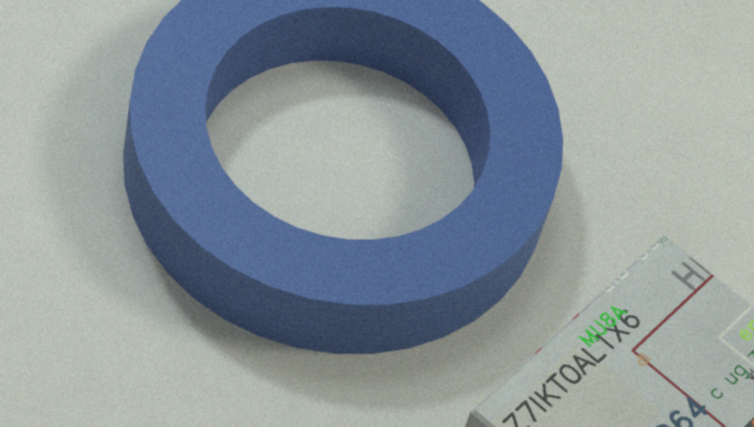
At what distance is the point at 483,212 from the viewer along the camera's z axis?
68.1 cm

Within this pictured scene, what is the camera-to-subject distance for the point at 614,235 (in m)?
0.713

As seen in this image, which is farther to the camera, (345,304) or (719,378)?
(345,304)

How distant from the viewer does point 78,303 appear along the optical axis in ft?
2.214

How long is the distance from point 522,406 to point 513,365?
14.4cm

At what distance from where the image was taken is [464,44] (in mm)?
711

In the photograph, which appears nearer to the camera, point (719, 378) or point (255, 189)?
point (719, 378)

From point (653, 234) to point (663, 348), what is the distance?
6.43 inches

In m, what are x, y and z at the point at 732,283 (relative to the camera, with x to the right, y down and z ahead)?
(0.096, 0.019, 0.710)

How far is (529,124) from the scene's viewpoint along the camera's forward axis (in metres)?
0.700

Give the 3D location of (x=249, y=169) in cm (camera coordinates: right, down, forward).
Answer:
(-3.4, -1.2, 70.7)

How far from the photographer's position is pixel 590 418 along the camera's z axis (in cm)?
54.1

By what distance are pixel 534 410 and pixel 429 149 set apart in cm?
19.0

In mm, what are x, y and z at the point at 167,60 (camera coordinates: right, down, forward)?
(-55, -41, 693)

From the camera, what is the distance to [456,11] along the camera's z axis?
71.8 centimetres

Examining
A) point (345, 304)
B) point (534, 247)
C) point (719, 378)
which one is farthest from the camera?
point (534, 247)

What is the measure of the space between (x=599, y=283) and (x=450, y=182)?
0.049 meters

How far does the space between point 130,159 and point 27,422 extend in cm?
7.7

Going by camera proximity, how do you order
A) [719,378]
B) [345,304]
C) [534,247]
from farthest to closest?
[534,247], [345,304], [719,378]

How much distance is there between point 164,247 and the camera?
0.678m

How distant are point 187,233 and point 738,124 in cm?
17.2

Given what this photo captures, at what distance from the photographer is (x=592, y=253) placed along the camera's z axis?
27.89 inches

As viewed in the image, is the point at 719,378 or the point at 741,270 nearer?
the point at 719,378
